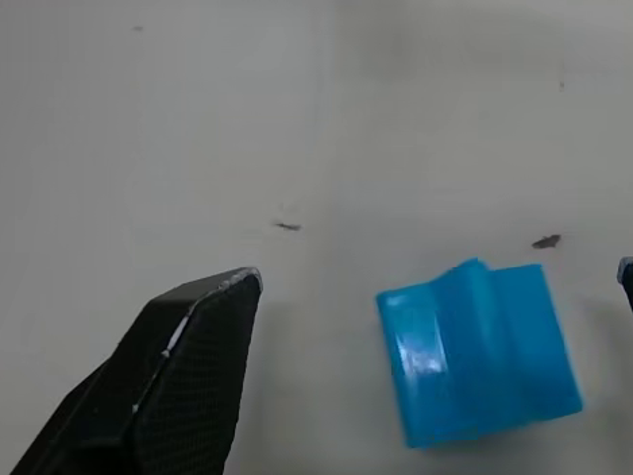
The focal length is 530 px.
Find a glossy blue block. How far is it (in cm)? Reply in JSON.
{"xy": [479, 351], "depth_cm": 9.1}
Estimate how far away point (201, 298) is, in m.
0.07
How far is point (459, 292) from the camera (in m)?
0.10
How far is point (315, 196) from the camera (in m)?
0.13
